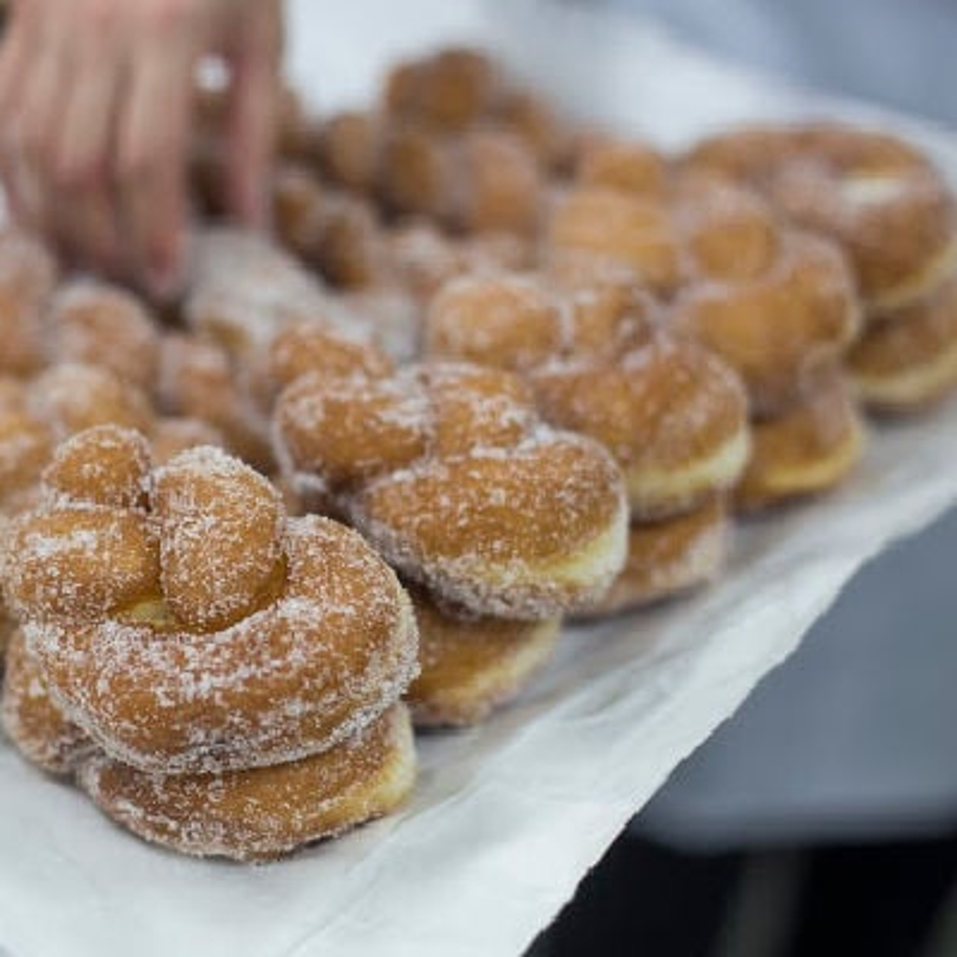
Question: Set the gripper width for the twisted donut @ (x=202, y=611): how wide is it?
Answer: I'd say 95 millimeters.

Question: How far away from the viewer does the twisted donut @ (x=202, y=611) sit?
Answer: The twisted donut @ (x=202, y=611) sits about 546 millimeters away.

